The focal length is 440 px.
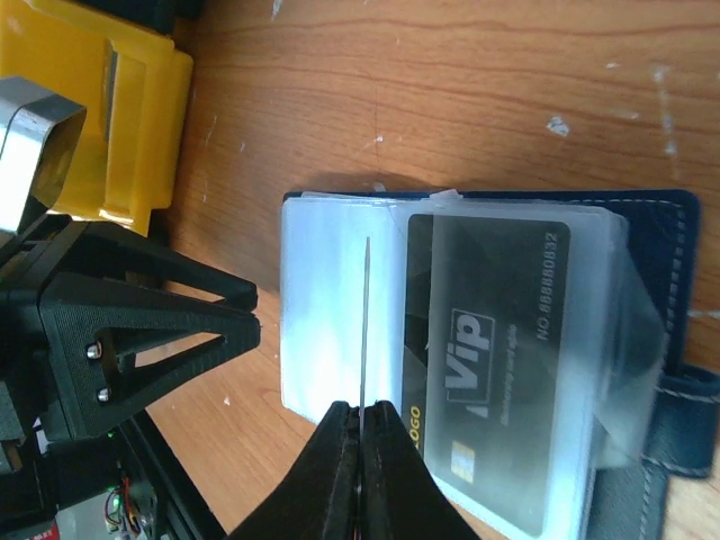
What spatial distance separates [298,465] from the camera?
2.47 inches

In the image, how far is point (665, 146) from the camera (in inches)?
4.03

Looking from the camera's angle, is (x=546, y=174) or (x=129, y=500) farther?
(x=129, y=500)

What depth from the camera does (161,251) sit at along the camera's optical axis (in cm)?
20.4

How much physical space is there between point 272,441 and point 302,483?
200 mm

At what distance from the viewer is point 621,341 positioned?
10.5 centimetres

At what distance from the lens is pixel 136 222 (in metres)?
0.275

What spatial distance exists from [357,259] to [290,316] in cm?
5.2

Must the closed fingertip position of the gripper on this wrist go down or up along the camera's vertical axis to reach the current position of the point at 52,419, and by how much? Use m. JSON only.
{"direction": "down", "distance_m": 0.023}

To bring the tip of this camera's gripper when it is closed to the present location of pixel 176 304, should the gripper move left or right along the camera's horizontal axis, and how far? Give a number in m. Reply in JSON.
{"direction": "left", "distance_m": 0.073}

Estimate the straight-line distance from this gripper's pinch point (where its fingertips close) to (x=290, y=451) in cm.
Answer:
15.4

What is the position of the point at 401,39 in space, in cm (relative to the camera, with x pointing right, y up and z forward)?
(1.5, 8.1, 15.5)

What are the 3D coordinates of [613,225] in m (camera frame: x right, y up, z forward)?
(0.058, 0.010, 0.099)

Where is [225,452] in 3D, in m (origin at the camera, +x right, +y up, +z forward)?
(-0.088, -0.121, 0.287)

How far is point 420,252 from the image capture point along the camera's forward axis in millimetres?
142

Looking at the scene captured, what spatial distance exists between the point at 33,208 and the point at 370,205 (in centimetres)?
11.8

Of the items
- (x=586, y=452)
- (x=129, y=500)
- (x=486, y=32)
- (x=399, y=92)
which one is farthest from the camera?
(x=129, y=500)

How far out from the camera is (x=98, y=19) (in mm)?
216

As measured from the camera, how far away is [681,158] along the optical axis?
0.330 ft

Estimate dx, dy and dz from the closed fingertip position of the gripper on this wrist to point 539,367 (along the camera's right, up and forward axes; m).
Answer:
(0.045, 0.007, 0.018)

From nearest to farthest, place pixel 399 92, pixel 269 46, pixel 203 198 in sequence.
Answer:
pixel 399 92
pixel 269 46
pixel 203 198

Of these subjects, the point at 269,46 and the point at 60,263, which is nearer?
the point at 60,263

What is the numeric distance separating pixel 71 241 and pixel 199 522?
0.823ft

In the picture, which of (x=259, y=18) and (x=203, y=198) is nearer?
(x=259, y=18)

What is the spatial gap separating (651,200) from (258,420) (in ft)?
0.727

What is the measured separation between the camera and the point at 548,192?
4.86 inches

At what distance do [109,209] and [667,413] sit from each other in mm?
289
